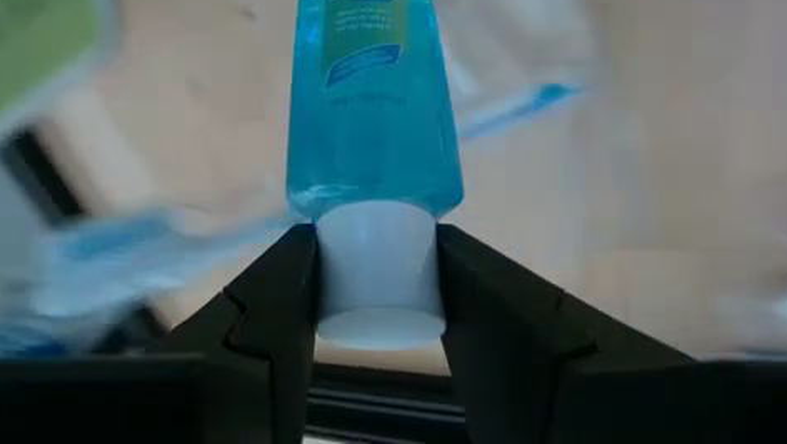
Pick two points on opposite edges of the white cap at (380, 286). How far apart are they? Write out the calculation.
Actual size ≈ 2.7 cm
Edges: (380, 201), (380, 349)
Size in pixels = 349 - 201 = 148 px
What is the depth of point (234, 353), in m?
0.06
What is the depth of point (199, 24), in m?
0.24
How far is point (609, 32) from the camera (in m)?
0.20
